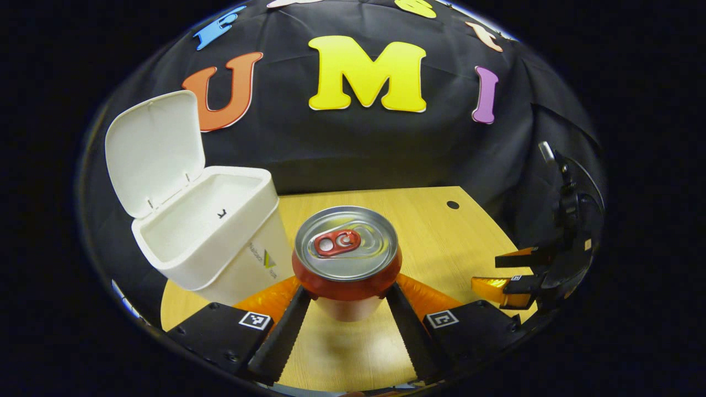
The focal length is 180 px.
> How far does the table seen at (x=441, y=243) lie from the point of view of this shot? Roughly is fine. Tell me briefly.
45 cm, roughly.
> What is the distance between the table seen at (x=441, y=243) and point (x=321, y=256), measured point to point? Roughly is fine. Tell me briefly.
About 46 cm apart.
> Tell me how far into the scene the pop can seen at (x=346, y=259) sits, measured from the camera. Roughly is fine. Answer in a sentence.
It's about 9 cm away.
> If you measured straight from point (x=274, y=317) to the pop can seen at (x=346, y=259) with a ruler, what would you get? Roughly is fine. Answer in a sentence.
My estimate is 6 cm.
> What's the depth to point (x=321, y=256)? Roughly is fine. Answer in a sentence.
The camera is 9 cm from point (x=321, y=256).
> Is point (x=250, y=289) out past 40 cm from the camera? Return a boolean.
False
